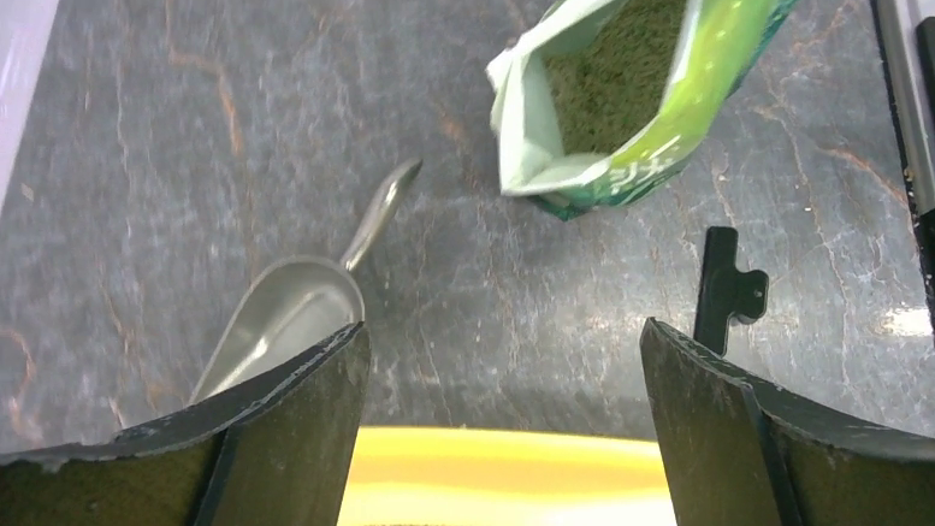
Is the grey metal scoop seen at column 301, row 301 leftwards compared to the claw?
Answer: yes
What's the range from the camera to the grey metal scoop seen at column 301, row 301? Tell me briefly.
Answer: Estimated at 36.9 cm.
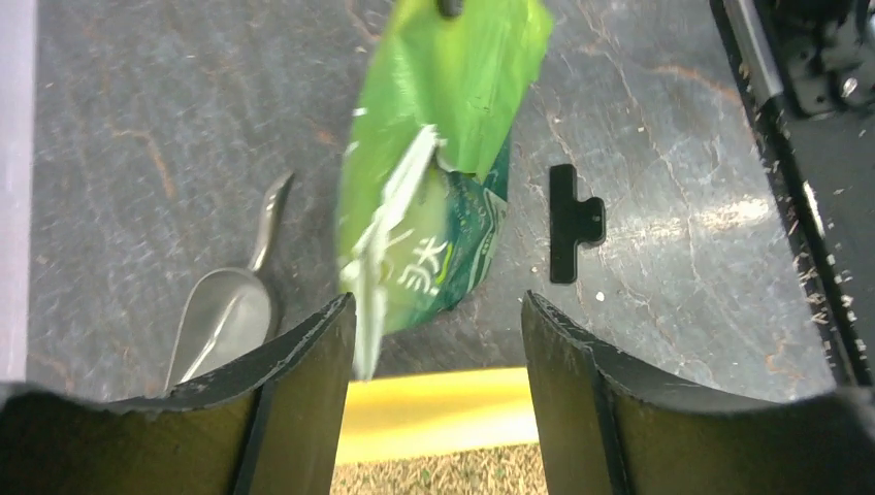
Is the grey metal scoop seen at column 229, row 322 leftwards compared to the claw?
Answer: yes
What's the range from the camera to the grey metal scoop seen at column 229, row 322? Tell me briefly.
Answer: Estimated at 40.6 cm.
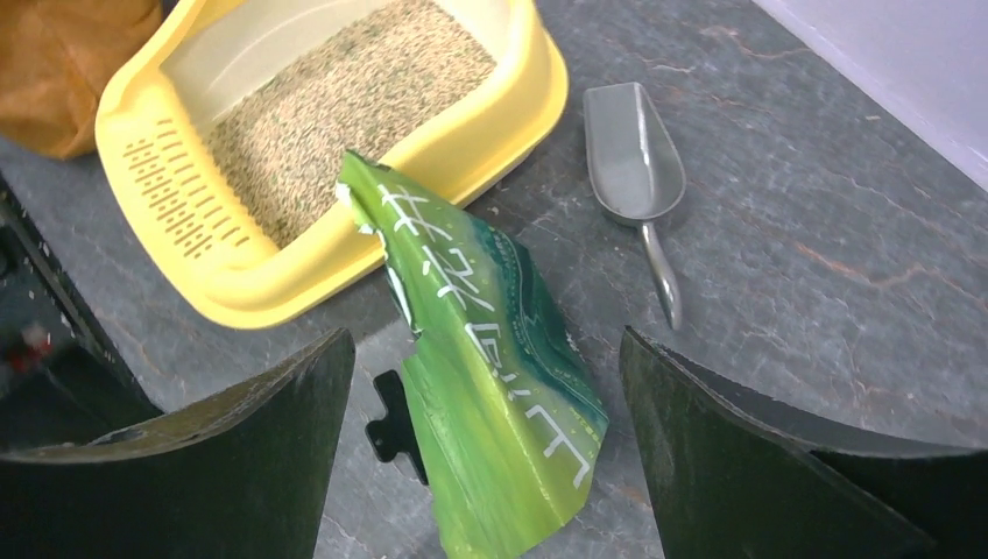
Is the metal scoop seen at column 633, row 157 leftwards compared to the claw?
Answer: no
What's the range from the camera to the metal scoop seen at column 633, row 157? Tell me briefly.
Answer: Estimated at 47.5 cm.
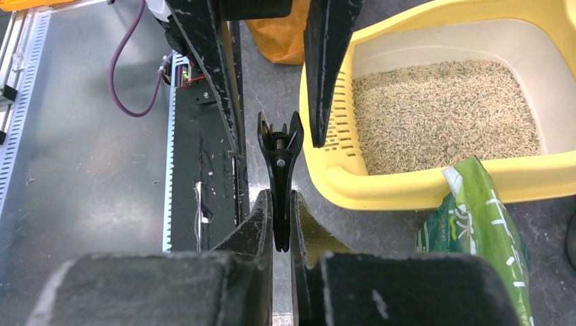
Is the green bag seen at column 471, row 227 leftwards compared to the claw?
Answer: no
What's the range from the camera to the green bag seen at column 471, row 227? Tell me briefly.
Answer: Estimated at 25.2 cm.
